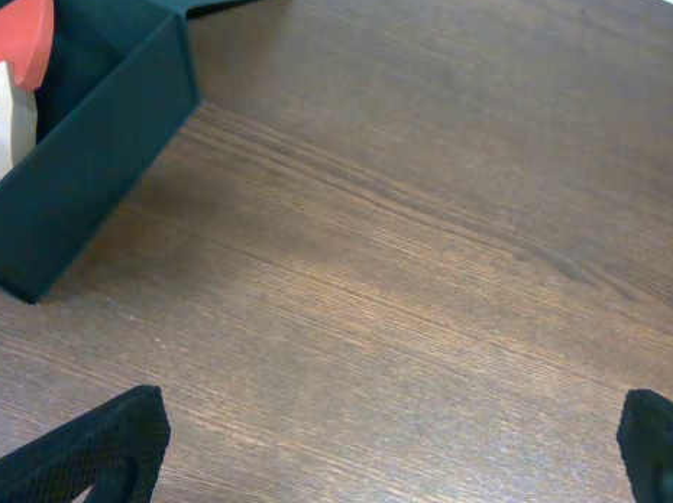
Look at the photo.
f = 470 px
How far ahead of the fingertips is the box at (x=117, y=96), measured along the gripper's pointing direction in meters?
0.204 m.
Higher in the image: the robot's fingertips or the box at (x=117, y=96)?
The box at (x=117, y=96).
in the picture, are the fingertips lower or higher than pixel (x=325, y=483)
Higher.
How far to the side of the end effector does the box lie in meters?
0.158 m left.
